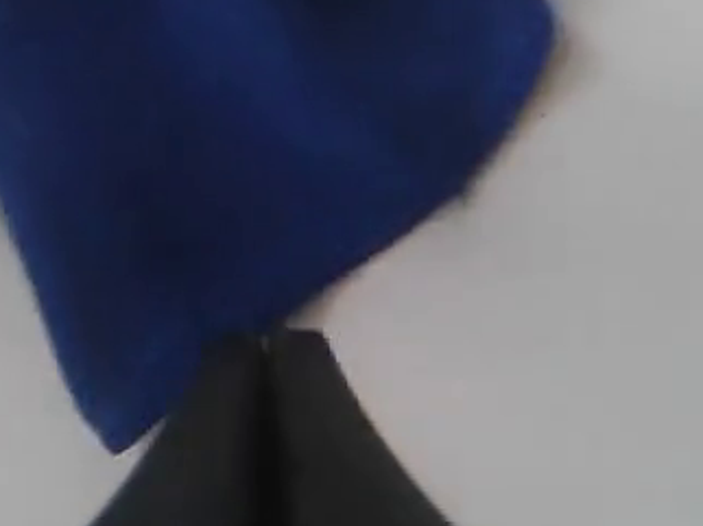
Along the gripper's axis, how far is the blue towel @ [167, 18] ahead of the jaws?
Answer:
about 14.7 cm
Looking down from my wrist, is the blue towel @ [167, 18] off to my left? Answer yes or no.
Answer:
yes
